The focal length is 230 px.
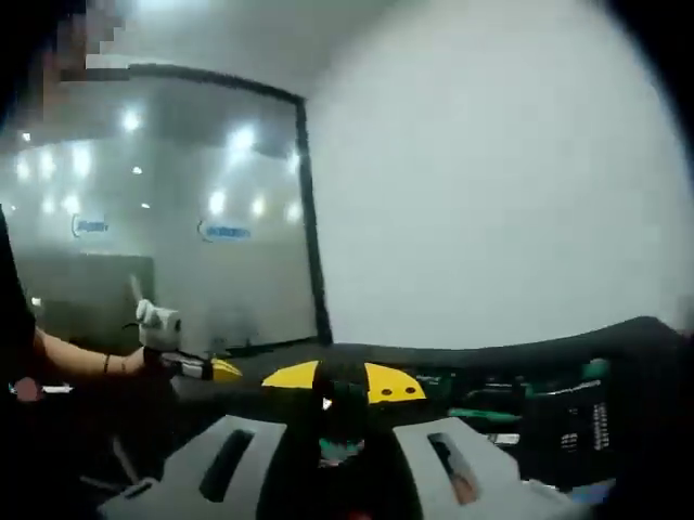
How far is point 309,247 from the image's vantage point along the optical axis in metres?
1.134

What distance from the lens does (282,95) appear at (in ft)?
3.994

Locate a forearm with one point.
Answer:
(76, 358)

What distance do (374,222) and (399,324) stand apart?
382 mm

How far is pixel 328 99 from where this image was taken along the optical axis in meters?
1.073

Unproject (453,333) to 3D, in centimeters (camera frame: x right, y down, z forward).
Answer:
(32.5, 22.2, 60.3)

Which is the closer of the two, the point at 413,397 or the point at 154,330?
the point at 413,397

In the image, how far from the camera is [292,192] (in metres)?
1.147

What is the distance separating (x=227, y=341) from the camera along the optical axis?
0.800 meters

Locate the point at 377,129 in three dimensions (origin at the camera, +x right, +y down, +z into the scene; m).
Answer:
(0.133, -0.520, 0.808)

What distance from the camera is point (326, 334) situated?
106.1 centimetres

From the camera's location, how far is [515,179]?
0.444 metres

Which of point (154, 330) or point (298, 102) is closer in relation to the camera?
point (154, 330)

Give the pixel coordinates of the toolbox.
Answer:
(542, 417)

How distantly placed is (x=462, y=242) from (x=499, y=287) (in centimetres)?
16.7

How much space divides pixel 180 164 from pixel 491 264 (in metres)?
1.261

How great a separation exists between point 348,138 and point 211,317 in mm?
975

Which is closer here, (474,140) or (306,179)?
(474,140)

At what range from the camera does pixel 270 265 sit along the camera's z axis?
99.7cm
